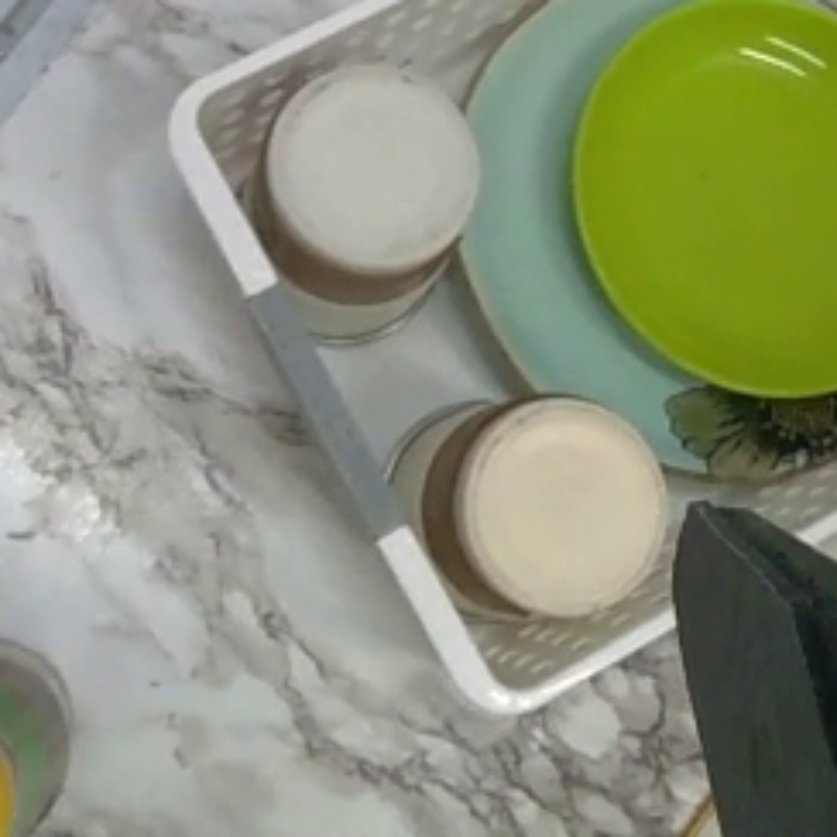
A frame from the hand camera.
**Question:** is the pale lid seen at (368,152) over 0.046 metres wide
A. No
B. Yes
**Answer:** B

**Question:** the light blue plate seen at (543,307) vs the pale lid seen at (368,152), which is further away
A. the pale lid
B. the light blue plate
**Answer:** B

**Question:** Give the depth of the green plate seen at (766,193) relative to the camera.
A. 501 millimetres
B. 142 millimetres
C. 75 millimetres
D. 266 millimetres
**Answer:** A

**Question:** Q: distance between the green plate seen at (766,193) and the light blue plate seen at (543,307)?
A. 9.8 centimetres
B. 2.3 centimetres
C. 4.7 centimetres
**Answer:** A

